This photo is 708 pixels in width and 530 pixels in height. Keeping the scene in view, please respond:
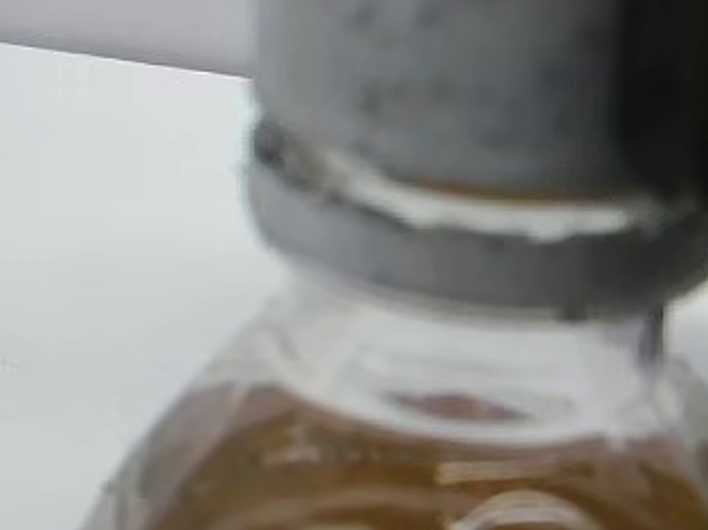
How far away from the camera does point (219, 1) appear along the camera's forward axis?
687 mm

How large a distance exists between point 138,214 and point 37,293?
79mm

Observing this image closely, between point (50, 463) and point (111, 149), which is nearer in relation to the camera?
point (50, 463)

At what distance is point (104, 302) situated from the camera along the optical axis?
44.9 centimetres

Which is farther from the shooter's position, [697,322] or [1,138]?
[1,138]

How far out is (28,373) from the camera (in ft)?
1.319

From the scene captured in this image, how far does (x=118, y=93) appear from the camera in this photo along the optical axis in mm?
662

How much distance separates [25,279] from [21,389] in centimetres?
8.1

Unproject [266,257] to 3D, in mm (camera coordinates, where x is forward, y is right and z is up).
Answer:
(484, -38, 3)

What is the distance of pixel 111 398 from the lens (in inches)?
15.37

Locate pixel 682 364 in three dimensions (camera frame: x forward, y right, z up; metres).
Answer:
(0.400, 0.120, -0.037)

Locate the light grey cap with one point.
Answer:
(439, 28)

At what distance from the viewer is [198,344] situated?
1.384 ft

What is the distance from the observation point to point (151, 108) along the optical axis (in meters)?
0.641

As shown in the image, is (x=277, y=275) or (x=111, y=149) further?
(x=111, y=149)

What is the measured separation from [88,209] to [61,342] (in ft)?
0.381

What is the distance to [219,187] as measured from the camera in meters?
0.548

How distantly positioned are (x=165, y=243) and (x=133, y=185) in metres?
0.066
